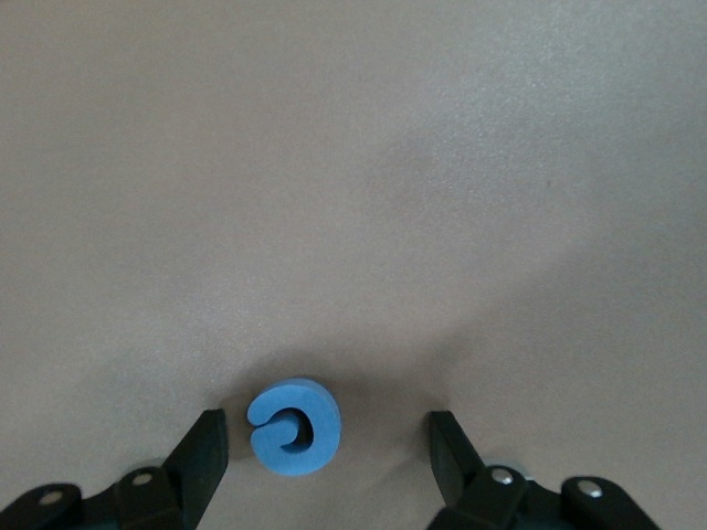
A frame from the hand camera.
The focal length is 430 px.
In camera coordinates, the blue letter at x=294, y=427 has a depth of 14.3 cm.
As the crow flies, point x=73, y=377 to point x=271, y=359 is 7.7 cm.
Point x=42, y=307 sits 16.0 cm from the camera.
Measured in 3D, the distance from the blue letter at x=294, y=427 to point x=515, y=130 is 12.6 cm.
